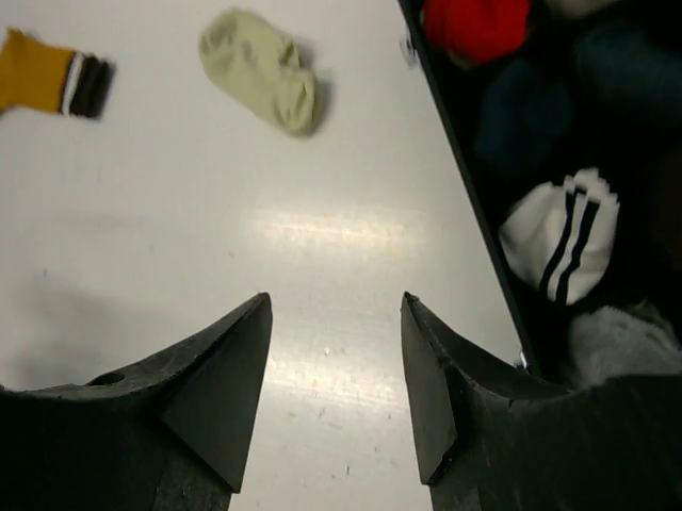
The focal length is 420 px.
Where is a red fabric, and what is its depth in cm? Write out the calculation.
Pixel: (482, 31)
Opposite edges: (424, 31), (525, 31)
Apparent span = 525 - 424 = 101 px
True span ~ 6.9 cm
Depth = focal length * true span / apparent span = 420 * 6.9 / 101 = 28.7 cm
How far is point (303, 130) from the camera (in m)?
0.387
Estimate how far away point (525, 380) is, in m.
0.076
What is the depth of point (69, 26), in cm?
52.2
